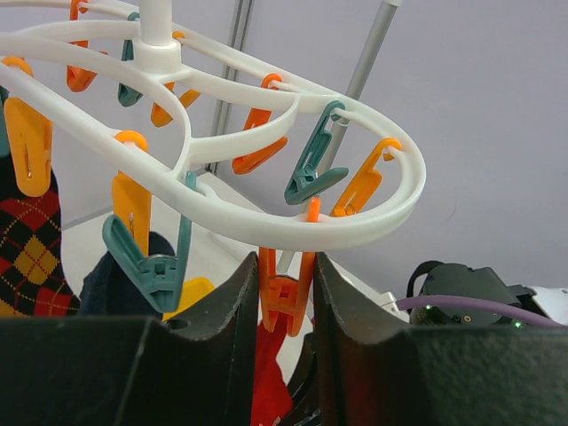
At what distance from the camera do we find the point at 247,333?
0.094 metres

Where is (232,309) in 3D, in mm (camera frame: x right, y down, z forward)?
(-14, 23, 86)

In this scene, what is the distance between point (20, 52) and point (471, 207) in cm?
72.3

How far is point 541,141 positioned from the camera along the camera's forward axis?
0.589m

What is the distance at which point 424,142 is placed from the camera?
0.695 metres

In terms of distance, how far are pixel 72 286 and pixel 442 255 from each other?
2.415 ft

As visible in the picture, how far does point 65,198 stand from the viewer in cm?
68.4

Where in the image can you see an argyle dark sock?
(31,248)

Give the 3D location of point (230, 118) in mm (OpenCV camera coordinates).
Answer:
(-159, -261, 944)

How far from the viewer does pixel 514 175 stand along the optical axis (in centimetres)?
63.1

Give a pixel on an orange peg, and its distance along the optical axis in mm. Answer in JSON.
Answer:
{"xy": [282, 293], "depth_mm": 149}

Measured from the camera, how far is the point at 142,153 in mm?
130

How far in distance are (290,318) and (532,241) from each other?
26.75 inches

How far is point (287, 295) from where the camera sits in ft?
0.487

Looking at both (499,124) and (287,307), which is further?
(499,124)

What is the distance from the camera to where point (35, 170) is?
201mm

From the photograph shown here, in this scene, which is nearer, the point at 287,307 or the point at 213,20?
the point at 287,307

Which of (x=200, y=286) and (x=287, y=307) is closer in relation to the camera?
(x=287, y=307)

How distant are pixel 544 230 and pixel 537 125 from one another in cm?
19.5
